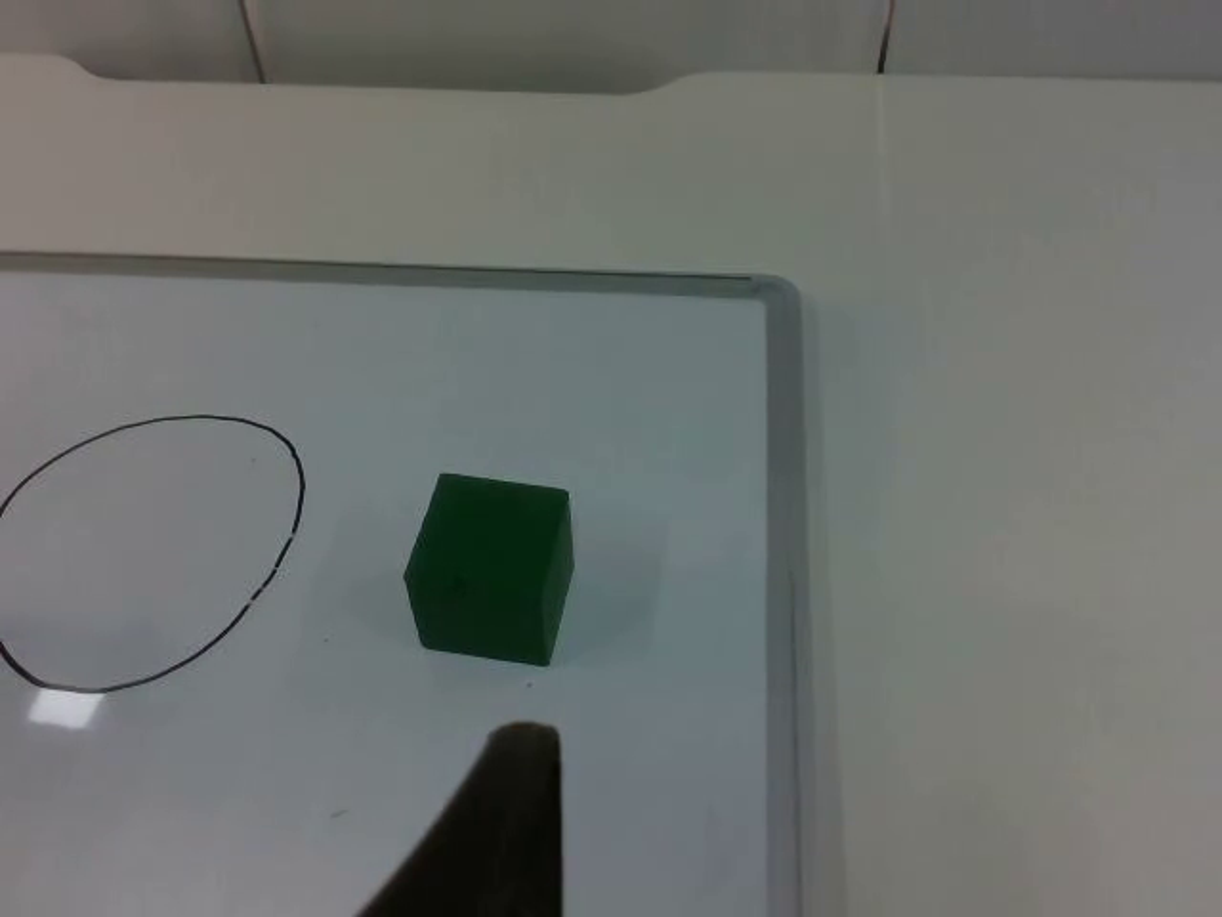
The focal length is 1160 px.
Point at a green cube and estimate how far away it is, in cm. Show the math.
Pixel: (491, 566)
Edge pixels: (477, 655), (502, 479)
Size in the image = sqrt((502 - 477)^2 + (655 - 479)^2) = 178 px
True size ≈ 6.5 cm
Depth = focal length * true size / size in the image = 1160 * 6.5 / 178 = 42.4 cm
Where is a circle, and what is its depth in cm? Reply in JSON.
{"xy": [298, 501], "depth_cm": 48.9}
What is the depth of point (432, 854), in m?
0.091
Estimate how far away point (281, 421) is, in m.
0.521
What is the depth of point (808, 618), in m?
0.442
